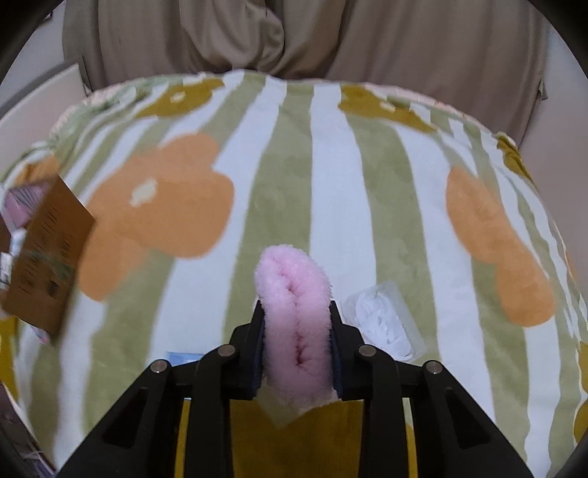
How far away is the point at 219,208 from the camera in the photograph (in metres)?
0.24

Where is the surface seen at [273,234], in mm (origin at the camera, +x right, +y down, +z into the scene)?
(-21, -16, 229)

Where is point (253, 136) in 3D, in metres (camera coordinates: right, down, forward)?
(-0.066, -0.187, 0.334)

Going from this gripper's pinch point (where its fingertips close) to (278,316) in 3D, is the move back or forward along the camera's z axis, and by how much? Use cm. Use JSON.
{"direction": "back", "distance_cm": 3.5}

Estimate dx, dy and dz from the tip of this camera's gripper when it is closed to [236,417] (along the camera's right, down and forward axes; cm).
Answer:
(-4.5, 9.0, 0.3)

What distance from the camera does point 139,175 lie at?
0.27 m

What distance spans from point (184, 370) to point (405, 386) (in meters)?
0.08

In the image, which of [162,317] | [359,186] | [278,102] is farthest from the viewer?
[278,102]

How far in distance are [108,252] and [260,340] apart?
24.3 cm

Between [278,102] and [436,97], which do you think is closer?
[278,102]

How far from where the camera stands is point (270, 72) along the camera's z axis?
58.6cm

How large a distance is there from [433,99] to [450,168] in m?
0.59

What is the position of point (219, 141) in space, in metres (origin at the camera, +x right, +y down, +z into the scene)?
(-0.122, -0.178, 0.325)

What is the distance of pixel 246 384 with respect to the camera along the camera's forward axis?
0.07m

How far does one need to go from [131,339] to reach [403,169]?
375 mm

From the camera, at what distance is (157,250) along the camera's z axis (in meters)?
0.21

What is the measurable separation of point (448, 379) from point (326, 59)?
0.91 m

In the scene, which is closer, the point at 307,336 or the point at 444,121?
the point at 307,336

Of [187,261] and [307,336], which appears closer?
[307,336]

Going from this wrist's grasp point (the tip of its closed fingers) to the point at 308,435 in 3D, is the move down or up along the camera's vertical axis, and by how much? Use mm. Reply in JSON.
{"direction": "down", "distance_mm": 99}

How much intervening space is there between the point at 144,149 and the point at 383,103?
0.55 metres

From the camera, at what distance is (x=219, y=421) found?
0.05 metres

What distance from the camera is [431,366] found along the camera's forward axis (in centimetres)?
6.3

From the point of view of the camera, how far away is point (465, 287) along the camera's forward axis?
0.671ft

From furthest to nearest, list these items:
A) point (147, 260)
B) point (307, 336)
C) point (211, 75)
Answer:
point (211, 75) → point (147, 260) → point (307, 336)

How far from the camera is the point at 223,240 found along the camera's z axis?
0.23 metres

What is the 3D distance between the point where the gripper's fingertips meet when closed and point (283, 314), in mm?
36
